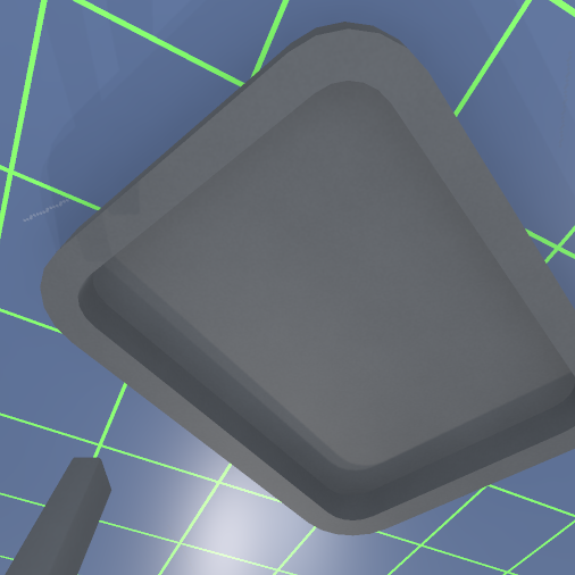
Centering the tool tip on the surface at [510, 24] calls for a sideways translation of 2 cm right.
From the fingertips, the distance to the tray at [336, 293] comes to 4 cm.
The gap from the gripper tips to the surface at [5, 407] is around 11 cm.
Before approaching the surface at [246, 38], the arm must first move 2 cm left and 8 cm up.
